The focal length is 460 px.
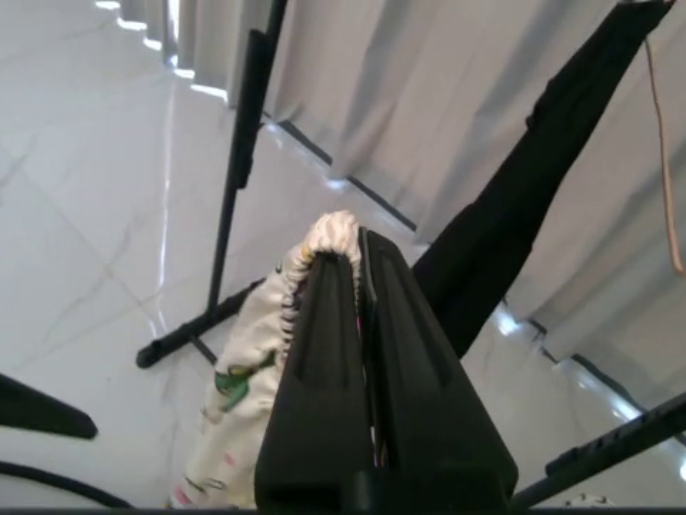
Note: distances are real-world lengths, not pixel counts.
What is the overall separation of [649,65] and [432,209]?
0.686 metres

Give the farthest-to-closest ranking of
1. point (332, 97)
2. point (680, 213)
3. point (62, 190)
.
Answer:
1. point (332, 97)
2. point (62, 190)
3. point (680, 213)

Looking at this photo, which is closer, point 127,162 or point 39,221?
point 39,221

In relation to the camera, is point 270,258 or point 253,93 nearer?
point 253,93

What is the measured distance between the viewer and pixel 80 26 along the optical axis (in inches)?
74.59

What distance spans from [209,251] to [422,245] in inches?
28.00

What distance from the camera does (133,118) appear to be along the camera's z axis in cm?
161.0

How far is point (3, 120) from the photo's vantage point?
55.81 inches

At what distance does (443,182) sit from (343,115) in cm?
42.5

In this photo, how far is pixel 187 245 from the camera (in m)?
1.318

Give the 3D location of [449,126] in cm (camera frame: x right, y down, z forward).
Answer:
(31.3, -38.7, 139.3)

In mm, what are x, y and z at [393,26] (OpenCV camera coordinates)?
(144, -662, 1336)

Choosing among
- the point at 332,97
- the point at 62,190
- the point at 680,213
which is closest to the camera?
the point at 680,213

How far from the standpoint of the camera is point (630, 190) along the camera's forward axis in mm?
1156

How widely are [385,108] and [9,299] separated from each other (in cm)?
118.9

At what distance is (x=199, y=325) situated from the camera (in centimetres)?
113.1

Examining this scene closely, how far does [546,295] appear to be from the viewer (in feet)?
4.483

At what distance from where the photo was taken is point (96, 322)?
3.533 feet

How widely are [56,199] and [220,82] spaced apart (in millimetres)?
854

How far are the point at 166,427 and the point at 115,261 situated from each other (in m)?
0.484

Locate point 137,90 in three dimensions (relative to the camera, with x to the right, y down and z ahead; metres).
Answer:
(-0.785, -0.637, 1.724)

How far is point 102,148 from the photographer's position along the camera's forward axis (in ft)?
4.819

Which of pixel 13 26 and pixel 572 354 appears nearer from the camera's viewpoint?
pixel 572 354
